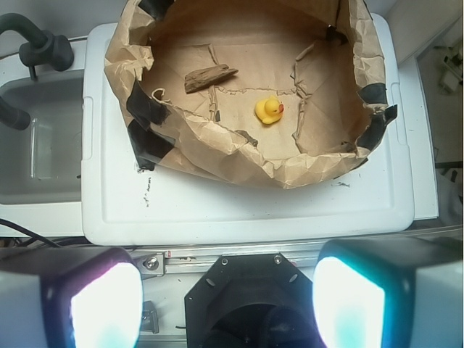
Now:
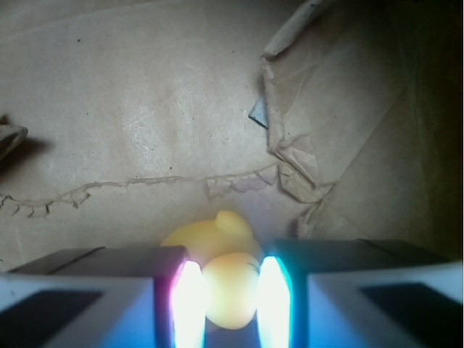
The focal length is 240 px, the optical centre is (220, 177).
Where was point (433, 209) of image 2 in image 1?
[341, 104]
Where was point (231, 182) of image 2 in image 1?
[283, 91]
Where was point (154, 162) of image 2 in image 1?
[264, 84]
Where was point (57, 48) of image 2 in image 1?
[240, 52]
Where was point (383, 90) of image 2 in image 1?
[327, 71]
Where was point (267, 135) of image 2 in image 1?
[294, 80]
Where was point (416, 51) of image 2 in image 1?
[338, 60]
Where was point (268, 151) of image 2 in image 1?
[294, 84]
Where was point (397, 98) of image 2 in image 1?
[331, 73]
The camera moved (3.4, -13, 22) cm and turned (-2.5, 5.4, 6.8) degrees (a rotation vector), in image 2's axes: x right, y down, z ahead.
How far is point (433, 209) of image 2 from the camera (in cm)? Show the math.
In image 1: (341, 104)
Lens distortion: too large to triangulate
Estimated depth ≈ 7.9 cm
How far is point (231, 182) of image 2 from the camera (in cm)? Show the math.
In image 1: (283, 91)
Lens distortion: small
Without the rotation = (283, 91) rotated by (2.5, -5.4, -6.8) degrees = (249, 75)
Shift in y = 75 - 182 = -107 px
Pixels from centre = 75 - 177 = -102 px
Depth = (focal length × move down - pixels from centre × move ahead) / shift = (240 × (-13) - (-102) × 22) / (-107) = (-3120 - (-2244)) / (-107) = -876 / (-107) = 8.2 cm
